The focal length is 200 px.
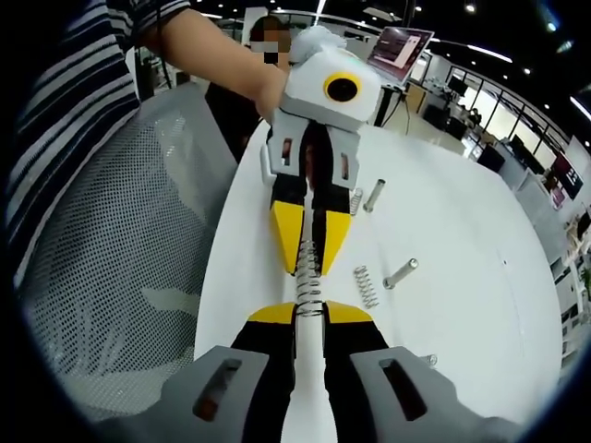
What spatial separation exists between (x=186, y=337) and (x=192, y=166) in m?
0.22

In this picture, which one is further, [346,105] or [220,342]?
[220,342]

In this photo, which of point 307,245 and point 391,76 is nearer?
point 307,245

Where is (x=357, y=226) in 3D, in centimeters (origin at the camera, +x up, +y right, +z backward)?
(-1.2, 7.7, -27.1)

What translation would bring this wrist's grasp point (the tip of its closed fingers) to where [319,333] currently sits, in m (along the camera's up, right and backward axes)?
(-0.055, 0.012, -0.047)

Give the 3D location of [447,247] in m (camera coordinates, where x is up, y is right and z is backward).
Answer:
(-0.052, 0.248, -0.269)

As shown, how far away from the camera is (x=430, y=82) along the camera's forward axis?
3.16 m

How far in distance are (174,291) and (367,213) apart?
285 mm

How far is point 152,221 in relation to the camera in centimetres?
17.0

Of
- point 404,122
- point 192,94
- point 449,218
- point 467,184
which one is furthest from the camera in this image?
point 404,122

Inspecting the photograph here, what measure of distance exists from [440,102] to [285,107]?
5015mm

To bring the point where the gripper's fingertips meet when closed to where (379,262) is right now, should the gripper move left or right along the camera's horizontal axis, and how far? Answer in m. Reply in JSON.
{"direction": "right", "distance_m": 0.094}

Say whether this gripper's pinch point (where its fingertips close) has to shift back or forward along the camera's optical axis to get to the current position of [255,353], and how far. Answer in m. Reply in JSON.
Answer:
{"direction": "back", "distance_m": 0.070}

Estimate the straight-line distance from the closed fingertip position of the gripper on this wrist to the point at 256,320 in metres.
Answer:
0.05

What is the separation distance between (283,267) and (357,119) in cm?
17.0

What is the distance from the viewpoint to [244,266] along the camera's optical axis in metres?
0.21

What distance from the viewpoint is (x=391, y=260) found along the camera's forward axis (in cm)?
24.0

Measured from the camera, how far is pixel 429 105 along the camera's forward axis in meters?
3.25

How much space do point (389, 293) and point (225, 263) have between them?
0.20m

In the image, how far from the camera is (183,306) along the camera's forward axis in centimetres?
18.1

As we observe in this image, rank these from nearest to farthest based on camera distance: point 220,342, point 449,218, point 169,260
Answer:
1. point 220,342
2. point 169,260
3. point 449,218

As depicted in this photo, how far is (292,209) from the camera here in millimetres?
135

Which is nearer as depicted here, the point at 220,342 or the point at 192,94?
the point at 220,342

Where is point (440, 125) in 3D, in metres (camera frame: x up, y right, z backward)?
(2.153, 3.182, -3.375)

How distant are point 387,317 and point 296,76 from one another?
0.814 ft

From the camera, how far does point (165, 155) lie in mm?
186

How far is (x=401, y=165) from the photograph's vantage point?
1.349ft
